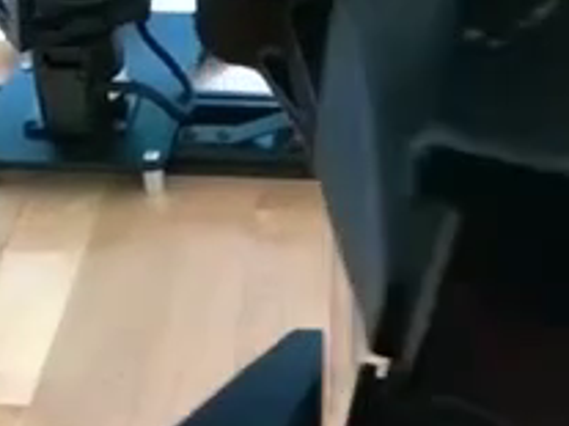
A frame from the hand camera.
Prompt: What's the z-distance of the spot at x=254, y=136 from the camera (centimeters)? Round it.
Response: ~57 cm

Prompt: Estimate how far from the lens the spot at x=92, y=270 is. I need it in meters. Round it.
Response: ~0.50 m

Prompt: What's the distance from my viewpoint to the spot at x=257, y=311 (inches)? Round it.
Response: ~19 in

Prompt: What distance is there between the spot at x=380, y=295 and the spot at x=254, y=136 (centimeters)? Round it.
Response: ~51 cm

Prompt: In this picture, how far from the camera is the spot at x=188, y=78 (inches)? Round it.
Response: ~24 in

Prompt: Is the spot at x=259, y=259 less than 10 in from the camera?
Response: no

